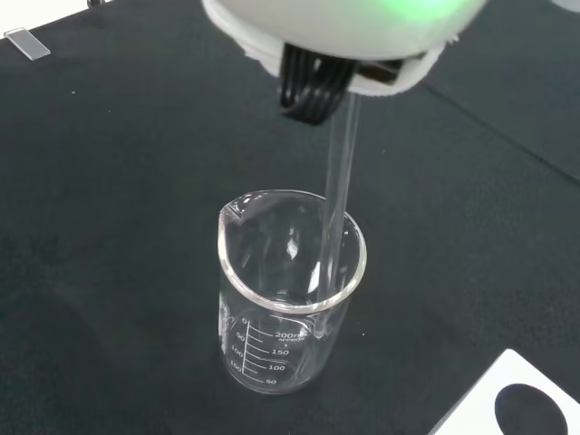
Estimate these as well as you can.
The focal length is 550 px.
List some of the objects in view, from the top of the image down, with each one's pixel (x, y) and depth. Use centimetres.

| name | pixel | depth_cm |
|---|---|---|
| clear glass beaker | [275, 335] | 25.2 |
| white holder with hole | [474, 414] | 22.2 |

